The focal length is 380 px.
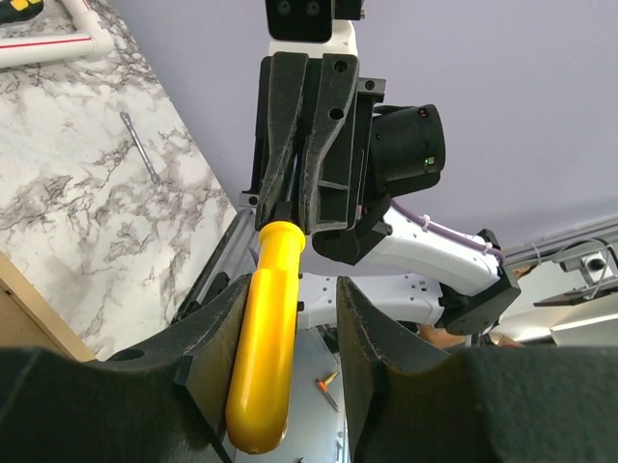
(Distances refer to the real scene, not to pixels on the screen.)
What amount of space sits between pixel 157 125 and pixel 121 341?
35.2cm

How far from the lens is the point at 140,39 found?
0.633 meters

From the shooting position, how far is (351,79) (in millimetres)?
214

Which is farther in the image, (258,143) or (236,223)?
(236,223)

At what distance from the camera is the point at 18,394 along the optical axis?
33 mm

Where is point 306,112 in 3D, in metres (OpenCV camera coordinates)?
(-0.003, -0.069, 0.211)

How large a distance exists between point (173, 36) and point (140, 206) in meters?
0.324

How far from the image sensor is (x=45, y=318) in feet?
1.047

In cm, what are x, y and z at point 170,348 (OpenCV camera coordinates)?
(-2.9, 2.3, 7.8)

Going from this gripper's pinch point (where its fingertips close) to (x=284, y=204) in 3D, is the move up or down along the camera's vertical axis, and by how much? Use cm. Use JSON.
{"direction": "up", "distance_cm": 3.3}

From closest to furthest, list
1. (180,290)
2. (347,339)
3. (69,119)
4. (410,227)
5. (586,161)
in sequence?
1. (347,339)
2. (410,227)
3. (69,119)
4. (180,290)
5. (586,161)

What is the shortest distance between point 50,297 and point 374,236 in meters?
0.310

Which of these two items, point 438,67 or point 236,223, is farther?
point 236,223

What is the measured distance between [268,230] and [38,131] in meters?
0.381

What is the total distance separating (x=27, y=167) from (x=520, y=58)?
0.684 metres

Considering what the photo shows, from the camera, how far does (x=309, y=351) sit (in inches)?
34.11

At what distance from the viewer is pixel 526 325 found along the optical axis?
2.685 meters

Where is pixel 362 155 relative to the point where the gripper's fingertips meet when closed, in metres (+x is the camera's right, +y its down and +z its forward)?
(0.038, -0.069, 0.086)

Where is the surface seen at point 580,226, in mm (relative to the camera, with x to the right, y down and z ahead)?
(512, -19, 714)

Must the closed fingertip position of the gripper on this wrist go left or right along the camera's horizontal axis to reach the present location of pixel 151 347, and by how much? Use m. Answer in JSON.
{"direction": "left", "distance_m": 0.027}

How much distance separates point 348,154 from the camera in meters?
0.223

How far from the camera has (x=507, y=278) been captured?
1.443 feet

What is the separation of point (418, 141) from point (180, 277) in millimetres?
384

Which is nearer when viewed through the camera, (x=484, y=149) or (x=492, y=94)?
(x=492, y=94)

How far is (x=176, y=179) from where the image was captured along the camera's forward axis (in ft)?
1.969

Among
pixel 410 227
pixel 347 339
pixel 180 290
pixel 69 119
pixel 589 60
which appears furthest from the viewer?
pixel 589 60

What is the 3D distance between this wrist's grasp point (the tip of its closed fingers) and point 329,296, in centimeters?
34.8
